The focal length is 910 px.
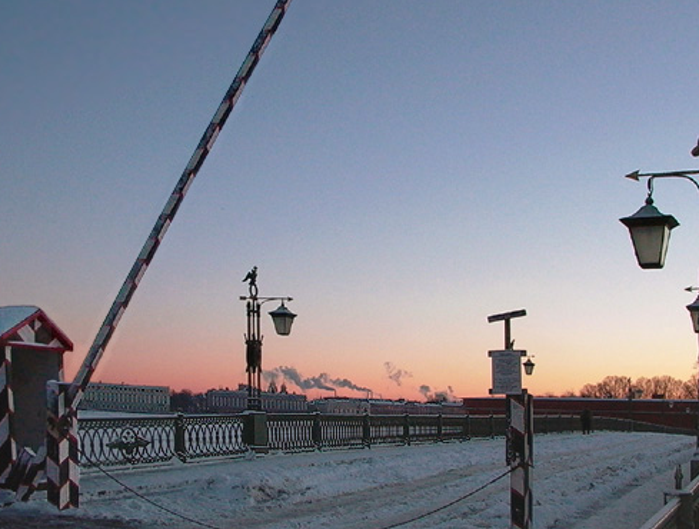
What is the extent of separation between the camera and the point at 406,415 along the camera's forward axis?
3143 cm

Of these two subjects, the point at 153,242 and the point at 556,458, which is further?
the point at 556,458

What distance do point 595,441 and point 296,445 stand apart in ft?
62.7

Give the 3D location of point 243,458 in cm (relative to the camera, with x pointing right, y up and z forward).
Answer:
(-260, -474, 2219)

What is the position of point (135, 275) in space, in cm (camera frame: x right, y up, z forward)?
(-331, -17, 1386)

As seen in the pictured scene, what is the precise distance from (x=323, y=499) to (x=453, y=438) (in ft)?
68.0

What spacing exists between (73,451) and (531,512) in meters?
6.40

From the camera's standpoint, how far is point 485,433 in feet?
133

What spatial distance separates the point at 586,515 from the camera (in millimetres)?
14868

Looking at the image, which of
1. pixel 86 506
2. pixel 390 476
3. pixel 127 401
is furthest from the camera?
pixel 127 401

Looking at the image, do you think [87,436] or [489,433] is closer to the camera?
[87,436]

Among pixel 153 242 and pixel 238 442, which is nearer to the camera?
pixel 153 242

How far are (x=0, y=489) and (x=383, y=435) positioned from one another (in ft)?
61.1

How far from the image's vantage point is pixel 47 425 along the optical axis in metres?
12.8

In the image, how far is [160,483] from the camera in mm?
15960

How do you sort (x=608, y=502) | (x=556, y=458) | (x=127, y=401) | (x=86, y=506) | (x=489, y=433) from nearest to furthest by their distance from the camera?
(x=86, y=506) → (x=608, y=502) → (x=556, y=458) → (x=489, y=433) → (x=127, y=401)

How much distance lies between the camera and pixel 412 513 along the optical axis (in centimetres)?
1432

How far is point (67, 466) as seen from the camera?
12.8 meters

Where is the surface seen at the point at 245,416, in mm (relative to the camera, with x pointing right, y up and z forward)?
(-2652, -3862, 22969)

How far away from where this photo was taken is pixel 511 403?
1124cm

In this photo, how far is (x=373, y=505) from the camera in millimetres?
15418

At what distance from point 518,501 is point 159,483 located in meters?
7.48

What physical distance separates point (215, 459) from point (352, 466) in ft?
10.7
